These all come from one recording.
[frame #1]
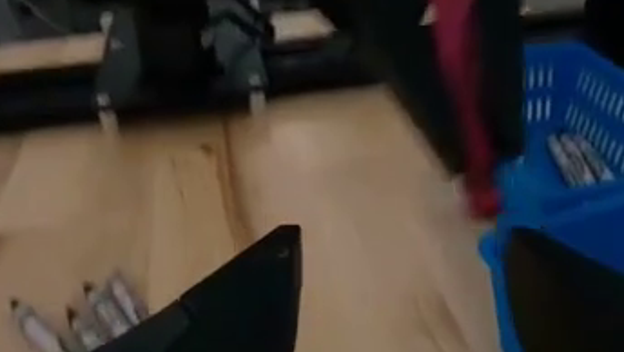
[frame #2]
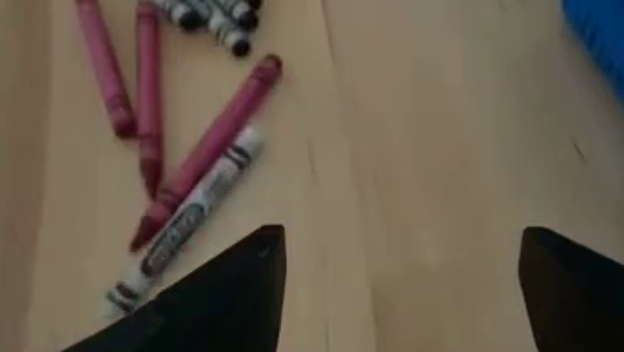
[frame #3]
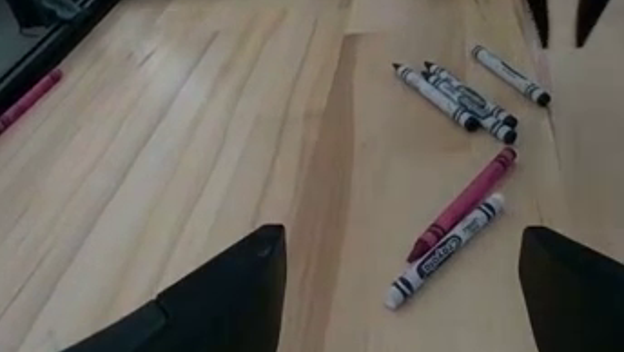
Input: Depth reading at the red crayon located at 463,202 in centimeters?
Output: 29.0 cm
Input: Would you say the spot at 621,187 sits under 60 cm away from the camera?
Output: yes
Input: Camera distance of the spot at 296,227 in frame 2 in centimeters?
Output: 20.7 cm
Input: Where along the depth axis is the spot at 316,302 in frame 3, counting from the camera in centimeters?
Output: 26.9 cm
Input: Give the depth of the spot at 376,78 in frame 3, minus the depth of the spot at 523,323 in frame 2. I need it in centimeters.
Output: 21.7 cm
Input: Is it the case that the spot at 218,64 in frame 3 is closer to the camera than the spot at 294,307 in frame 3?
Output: no
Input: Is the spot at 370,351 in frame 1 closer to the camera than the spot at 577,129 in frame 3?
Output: yes
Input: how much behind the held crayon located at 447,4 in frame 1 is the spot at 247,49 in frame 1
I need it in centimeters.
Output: 35.6 cm
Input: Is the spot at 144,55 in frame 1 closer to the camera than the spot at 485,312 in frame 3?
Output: no
